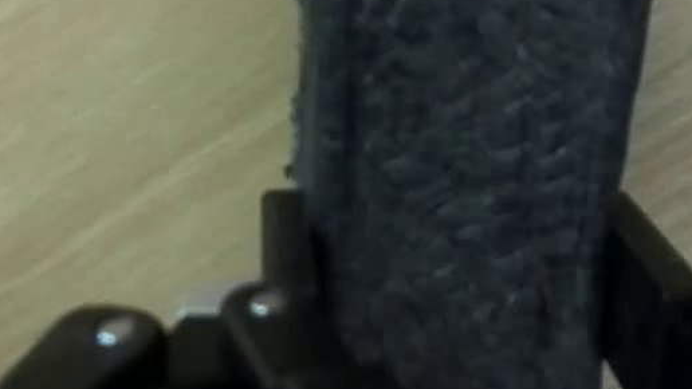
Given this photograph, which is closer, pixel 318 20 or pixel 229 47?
pixel 318 20

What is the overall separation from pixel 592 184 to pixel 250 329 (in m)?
0.060

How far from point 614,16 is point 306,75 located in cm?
4.5

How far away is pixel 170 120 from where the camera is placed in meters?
0.198

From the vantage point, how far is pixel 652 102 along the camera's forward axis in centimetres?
19.7

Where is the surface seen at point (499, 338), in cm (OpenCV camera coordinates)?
(2.4, 2.2, 15.8)

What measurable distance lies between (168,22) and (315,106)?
58 millimetres

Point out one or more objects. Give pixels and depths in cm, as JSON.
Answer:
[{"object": "black eraser", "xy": [476, 62], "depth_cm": 14.4}]

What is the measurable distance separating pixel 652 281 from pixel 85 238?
0.391 ft

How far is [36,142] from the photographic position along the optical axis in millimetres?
200

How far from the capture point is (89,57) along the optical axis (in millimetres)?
194

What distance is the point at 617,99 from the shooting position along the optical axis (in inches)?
5.79

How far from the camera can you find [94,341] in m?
0.113

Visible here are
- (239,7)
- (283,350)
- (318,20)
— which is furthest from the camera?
(239,7)

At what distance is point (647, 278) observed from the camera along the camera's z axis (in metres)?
0.142

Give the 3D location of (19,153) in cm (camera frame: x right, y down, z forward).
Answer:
(-6.8, -0.9, 20.1)

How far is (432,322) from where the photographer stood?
15.7 cm

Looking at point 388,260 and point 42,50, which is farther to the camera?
point 42,50
